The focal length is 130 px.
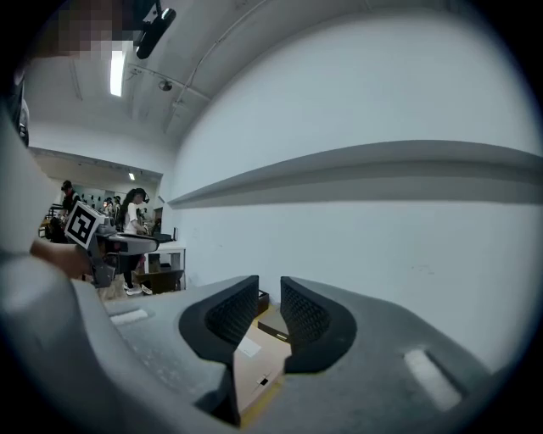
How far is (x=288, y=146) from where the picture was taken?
516 millimetres

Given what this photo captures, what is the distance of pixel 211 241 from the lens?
1160mm

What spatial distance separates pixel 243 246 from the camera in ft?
2.860

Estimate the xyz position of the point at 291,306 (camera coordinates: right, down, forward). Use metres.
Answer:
(0.016, 0.071, 0.087)

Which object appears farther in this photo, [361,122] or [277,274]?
[277,274]

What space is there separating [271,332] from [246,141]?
98.9 cm

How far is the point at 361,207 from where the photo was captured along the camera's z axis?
466 mm

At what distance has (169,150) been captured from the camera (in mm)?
2296

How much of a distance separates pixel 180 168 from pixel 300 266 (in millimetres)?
2290

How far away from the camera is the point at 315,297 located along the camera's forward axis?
70 mm

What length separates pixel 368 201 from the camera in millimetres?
448

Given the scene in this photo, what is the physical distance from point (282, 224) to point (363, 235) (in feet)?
1.286

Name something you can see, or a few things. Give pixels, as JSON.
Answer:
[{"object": "folder", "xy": [255, 365]}]

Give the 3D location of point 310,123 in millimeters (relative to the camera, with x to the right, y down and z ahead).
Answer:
(167, -384, 460)

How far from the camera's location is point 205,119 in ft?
4.445

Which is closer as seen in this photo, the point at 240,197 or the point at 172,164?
the point at 240,197

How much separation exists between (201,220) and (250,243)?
835mm

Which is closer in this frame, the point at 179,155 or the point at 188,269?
the point at 188,269
